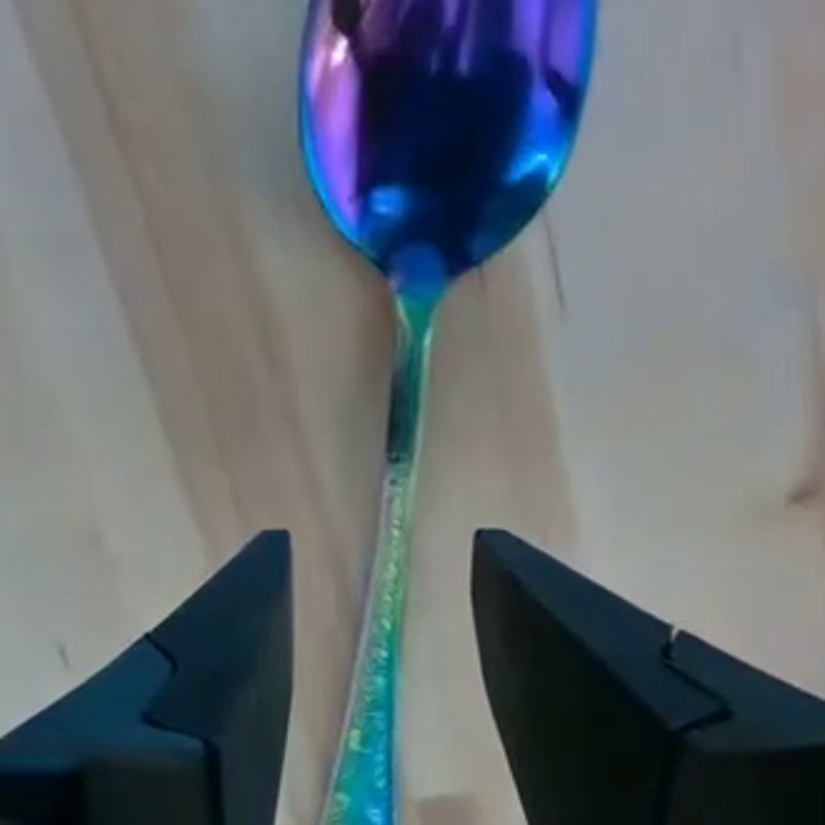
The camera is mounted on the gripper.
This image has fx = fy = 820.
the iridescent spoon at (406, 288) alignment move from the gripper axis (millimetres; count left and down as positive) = [-3, -30]
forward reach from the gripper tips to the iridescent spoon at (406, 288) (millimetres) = 42
